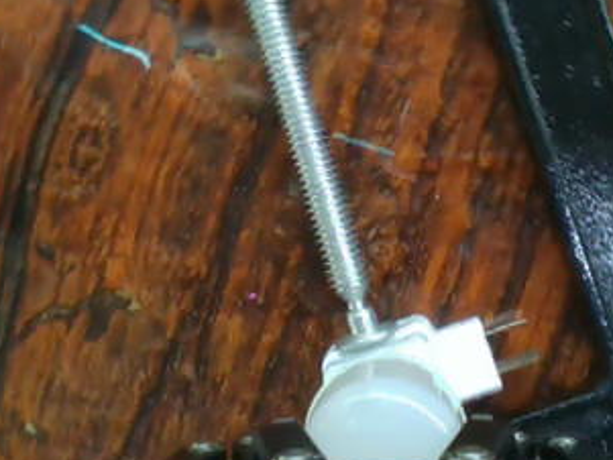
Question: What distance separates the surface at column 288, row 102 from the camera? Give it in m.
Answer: 0.340 meters or so.

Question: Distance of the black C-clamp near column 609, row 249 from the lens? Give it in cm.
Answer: Approximately 33.9 centimeters.

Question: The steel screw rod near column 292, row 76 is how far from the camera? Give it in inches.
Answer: Around 13.4 inches.

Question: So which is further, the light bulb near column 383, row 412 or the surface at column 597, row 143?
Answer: The surface at column 597, row 143, by depth.

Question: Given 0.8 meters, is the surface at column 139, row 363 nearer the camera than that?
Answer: Yes

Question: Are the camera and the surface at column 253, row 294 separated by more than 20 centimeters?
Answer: Yes

